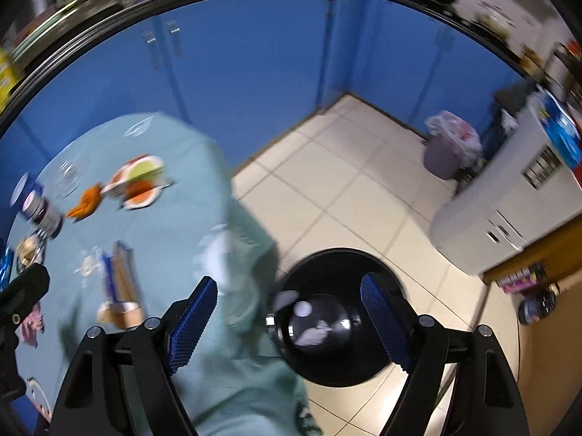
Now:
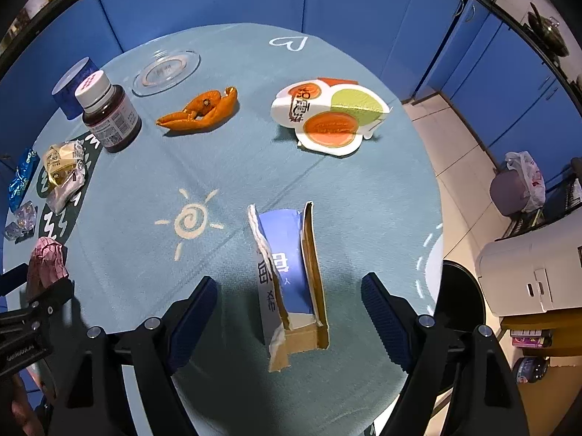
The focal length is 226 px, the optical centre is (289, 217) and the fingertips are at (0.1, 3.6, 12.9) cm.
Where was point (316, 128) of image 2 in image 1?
[132, 194]
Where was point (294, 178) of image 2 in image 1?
[125, 228]
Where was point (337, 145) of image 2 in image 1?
[145, 199]
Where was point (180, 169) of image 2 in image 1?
[80, 239]
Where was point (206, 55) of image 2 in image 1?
[93, 156]
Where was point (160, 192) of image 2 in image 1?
[73, 254]
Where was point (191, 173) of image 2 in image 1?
[85, 240]
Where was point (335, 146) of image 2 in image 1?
[143, 200]
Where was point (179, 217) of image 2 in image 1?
[82, 266]
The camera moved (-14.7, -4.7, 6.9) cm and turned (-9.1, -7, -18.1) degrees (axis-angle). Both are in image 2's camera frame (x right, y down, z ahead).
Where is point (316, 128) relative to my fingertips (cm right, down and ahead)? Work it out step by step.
Match in image 1: (132, 194)
Lens distortion: too large to triangulate
Depth: about 14.6 cm
Right of the camera: about 1.9 cm
Down from the camera: about -6.1 cm
From the fingertips = (right, down, depth) - fingertips = (1.9, -6.1, 14.6) - (0.1, 3.6, 12.9) = (1.8, -9.7, 1.7) cm
Between the fingers? no
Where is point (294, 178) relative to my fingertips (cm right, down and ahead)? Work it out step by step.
Match in image 1: (125, 228)
Lens distortion: too large to triangulate
Depth: about 14.5 cm
Right of the camera = (x - centre x) * depth / focal length = (294 - 289) * 14.5 / 226 = 0.3 cm
Down from the camera = (y - centre y) * depth / focal length = (178 - 217) * 14.5 / 226 = -2.5 cm
From the fingertips = (right, down, depth) - fingertips = (0.3, -2.5, 14.5) - (0.1, 3.6, 12.9) = (0.2, -6.1, 1.6) cm
Between the fingers? no
